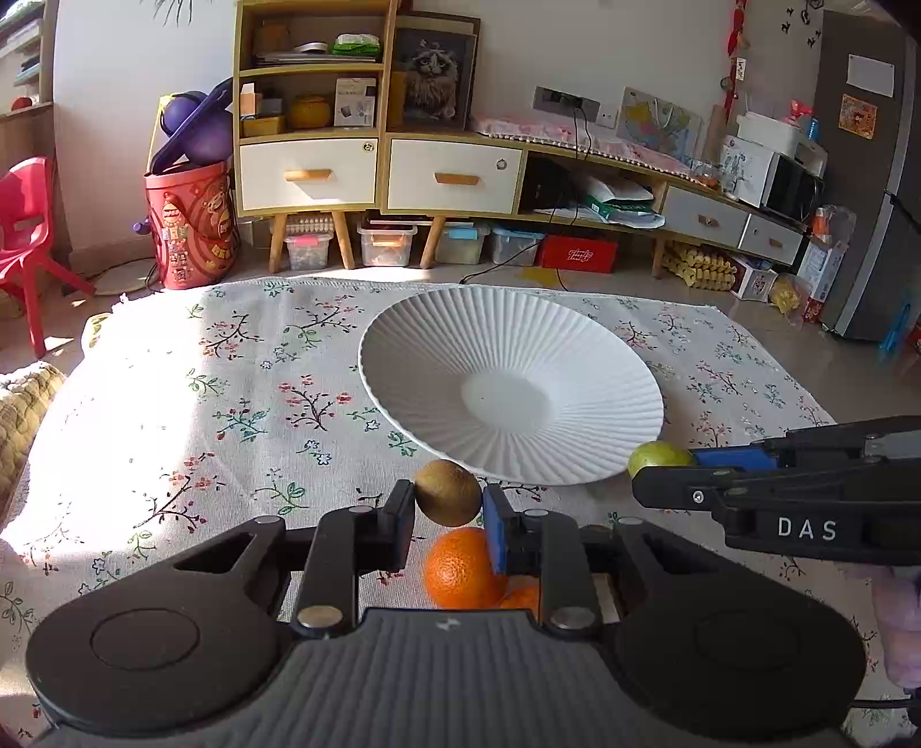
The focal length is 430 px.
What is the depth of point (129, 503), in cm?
19.5
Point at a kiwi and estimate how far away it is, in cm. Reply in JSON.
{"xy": [448, 494], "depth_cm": 13.7}
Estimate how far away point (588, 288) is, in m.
1.290
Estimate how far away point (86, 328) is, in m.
0.330
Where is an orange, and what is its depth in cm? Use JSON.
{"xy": [460, 567], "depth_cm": 17.1}
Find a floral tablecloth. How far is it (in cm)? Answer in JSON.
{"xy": [230, 403], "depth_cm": 27.2}
